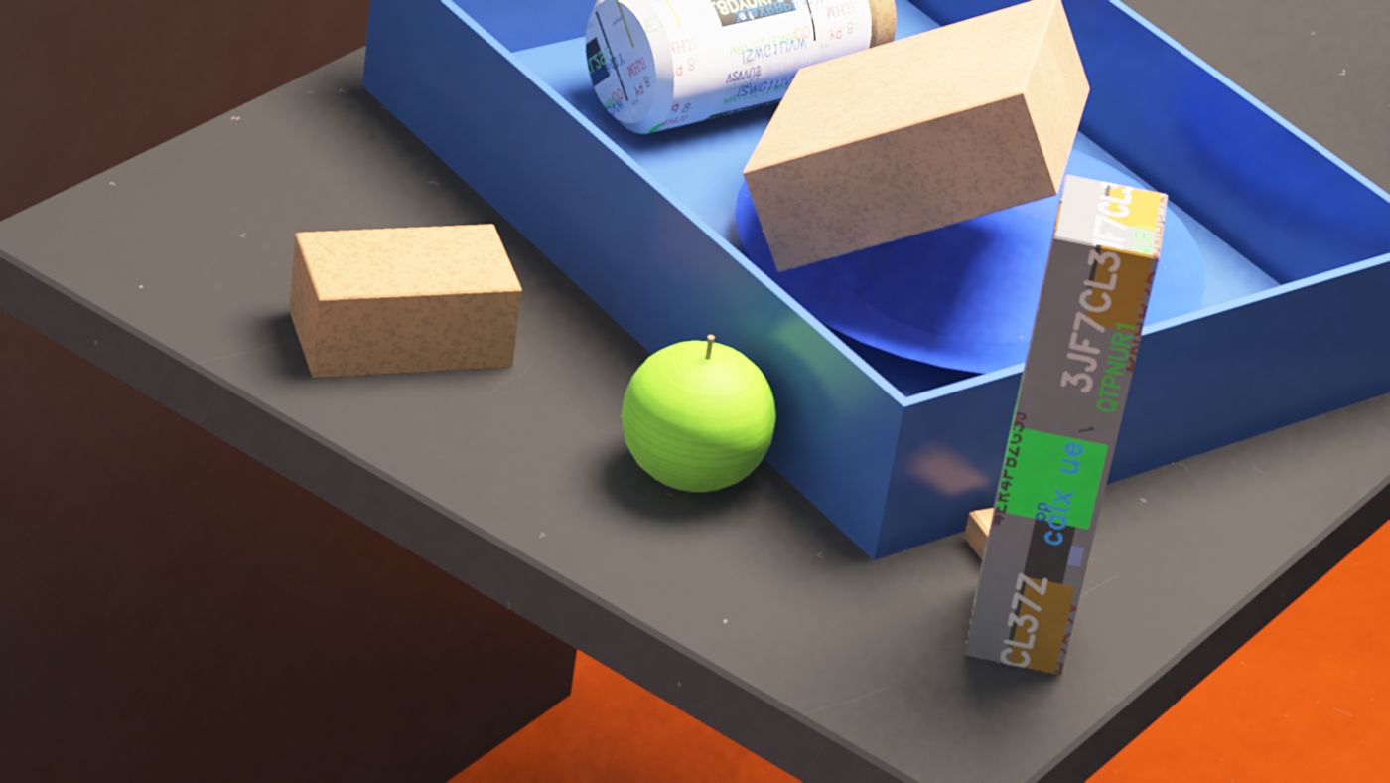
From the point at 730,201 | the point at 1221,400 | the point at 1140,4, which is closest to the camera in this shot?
the point at 1221,400

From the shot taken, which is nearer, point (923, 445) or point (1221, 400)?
point (923, 445)

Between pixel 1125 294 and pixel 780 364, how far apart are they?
0.205m

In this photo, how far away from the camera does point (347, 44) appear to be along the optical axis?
79.98 inches

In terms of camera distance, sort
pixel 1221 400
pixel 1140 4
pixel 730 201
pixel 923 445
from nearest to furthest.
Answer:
pixel 923 445
pixel 1221 400
pixel 730 201
pixel 1140 4

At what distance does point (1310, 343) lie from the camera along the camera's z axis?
1595 mm

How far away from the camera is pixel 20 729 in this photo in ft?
6.776

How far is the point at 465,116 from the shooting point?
1683 mm

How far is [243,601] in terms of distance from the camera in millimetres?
2195

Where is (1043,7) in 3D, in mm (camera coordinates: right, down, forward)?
(153, -169, 1656)

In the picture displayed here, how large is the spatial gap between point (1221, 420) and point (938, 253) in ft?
0.544

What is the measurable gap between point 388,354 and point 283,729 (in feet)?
2.566

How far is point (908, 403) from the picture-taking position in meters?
1.460

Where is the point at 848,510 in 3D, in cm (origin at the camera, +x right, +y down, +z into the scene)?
(6.1, 4.7, 150.6)

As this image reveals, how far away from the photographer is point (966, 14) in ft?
6.072

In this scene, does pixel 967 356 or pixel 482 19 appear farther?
pixel 482 19

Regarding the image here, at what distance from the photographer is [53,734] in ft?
6.869

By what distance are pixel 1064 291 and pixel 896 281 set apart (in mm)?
304

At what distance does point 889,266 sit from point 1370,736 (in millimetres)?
1114

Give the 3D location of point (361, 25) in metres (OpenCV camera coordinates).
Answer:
(-0.180, -0.197, 2.035)

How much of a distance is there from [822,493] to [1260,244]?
303 millimetres

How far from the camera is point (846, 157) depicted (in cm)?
156.2

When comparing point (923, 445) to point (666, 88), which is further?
point (666, 88)
